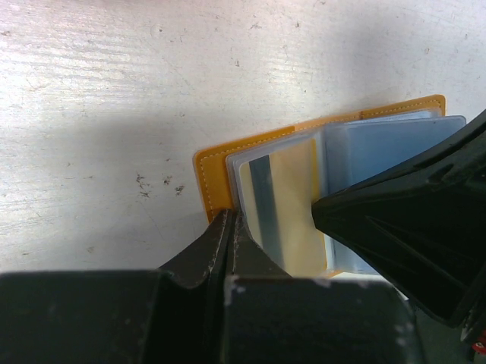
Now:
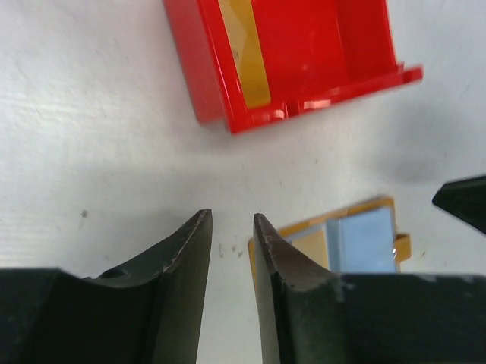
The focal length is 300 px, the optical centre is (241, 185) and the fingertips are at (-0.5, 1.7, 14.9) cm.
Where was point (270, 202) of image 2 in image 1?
[226, 96]
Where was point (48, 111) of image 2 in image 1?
out of view
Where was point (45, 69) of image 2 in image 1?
out of view
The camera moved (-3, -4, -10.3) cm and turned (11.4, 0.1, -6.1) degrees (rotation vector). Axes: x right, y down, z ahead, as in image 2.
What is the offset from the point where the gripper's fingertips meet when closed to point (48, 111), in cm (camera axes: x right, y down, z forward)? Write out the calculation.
Same point in image 1: out of view, so can't triangulate
Depth by eye ≈ 17.3 cm
Right of the camera ≈ -11.3 cm
Down from the camera ≈ -4.4 cm
Offset = (right, down, depth) - fingertips = (-11.3, -4.4, 17.3) - (-0.5, 1.7, 14.9) = (-10.8, -6.1, 2.4) cm
Would closing now pinch that exact spot? no
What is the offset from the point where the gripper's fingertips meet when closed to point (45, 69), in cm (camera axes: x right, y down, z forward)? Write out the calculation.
Same point in image 1: out of view, so can't triangulate
Depth by eye ≈ 17.0 cm
Right of the camera ≈ -11.3 cm
Down from the camera ≈ -6.7 cm
Offset = (right, down, depth) - fingertips = (-11.3, -6.7, 17.0) - (-0.5, 1.7, 14.9) = (-10.8, -8.4, 2.1) cm
Would closing now pinch that exact spot? no
